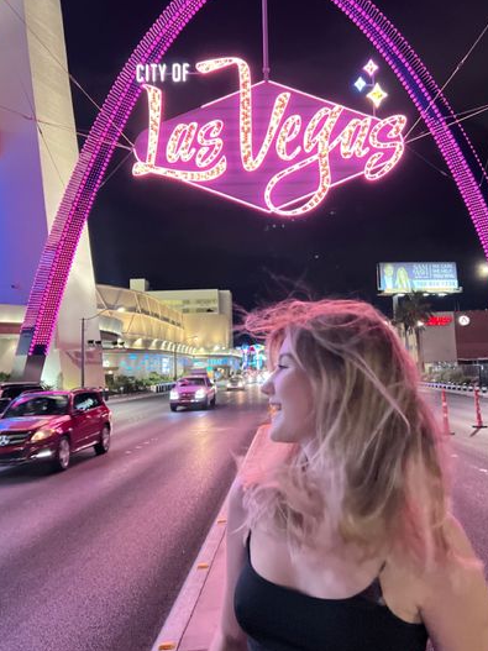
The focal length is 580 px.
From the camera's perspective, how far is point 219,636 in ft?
5.85

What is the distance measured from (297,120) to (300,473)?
2152cm

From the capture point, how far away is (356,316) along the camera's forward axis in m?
1.70

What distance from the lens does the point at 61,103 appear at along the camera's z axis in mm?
48125

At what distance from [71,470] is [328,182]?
14.2m

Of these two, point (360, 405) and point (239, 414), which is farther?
point (239, 414)

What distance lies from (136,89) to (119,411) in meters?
16.7

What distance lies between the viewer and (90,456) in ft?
49.1

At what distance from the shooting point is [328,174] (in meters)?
21.8

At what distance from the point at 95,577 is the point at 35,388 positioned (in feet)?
54.1

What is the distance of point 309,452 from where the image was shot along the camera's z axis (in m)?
1.63

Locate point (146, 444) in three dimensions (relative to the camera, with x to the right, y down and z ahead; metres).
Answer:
(-2.80, 3.40, 16.95)

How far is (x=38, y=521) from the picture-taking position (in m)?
8.19

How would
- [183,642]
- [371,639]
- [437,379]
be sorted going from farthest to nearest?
[437,379]
[183,642]
[371,639]

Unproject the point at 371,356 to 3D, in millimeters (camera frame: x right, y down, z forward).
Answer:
(359, 86, 1630)

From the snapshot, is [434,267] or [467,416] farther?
[434,267]

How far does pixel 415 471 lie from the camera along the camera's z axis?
158cm

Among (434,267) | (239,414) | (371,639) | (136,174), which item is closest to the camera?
(371,639)

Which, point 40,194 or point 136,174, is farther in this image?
point 40,194

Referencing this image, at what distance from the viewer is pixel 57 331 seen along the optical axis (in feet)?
141

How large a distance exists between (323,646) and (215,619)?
10.6 ft

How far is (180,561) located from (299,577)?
522cm

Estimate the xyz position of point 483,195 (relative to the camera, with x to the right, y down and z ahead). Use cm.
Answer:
(1023, -554, 2432)
